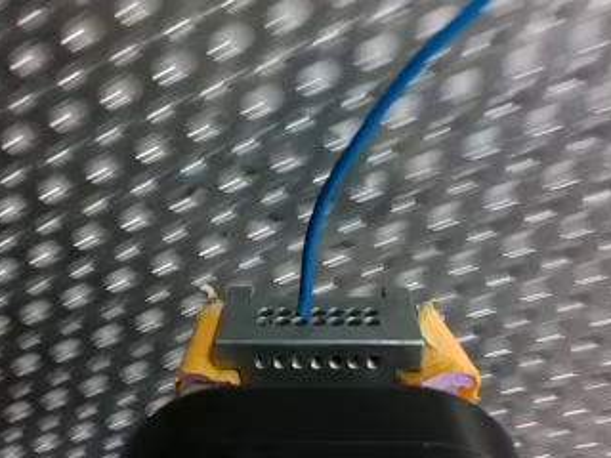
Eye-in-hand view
Query: Work out how far the point at column 547, row 187 is from the point at column 100, row 226. (in meters)
Result: Between the point at column 547, row 187 and the point at column 100, row 226, the distance is 0.155 metres.
Query: What's the depth of the point at column 455, row 348 in this frame? (in meters)
Result: The distance from the camera to the point at column 455, row 348 is 0.120 metres.
Query: Which lies at a shorter distance from the camera: the point at column 422, row 369 or the point at column 547, row 187?
Result: Measured from the camera, the closer of the point at column 422, row 369 and the point at column 547, row 187 is the point at column 422, row 369.
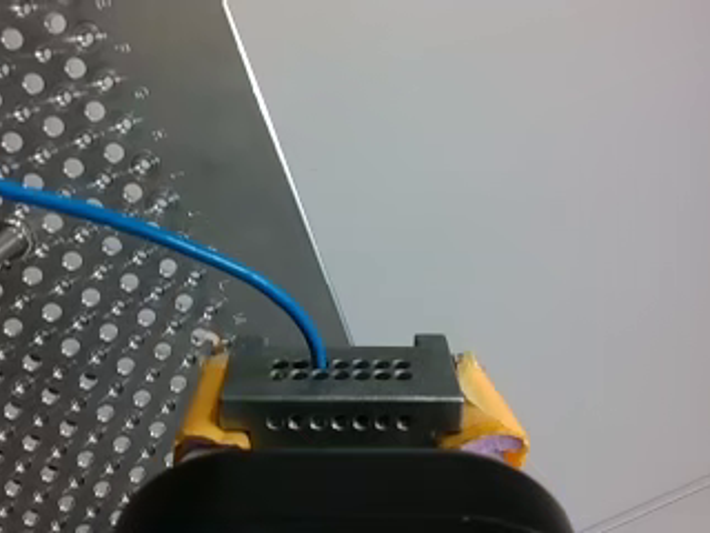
Query: Work out how far the point at column 380, row 427 is from the point at column 580, row 103. (in meters)
Result: Between the point at column 380, row 427 and the point at column 580, row 103, the distance is 0.312 metres.
Query: What's the depth of the point at column 189, row 112 in this frame? (in meters)
Result: The distance from the camera to the point at column 189, row 112 is 0.316 metres.
Query: Which lies at a shorter distance from the camera: the point at column 256, row 34 or the point at column 580, row 103?
Result: Measured from the camera, the closer of the point at column 256, row 34 and the point at column 580, row 103 is the point at column 256, row 34.
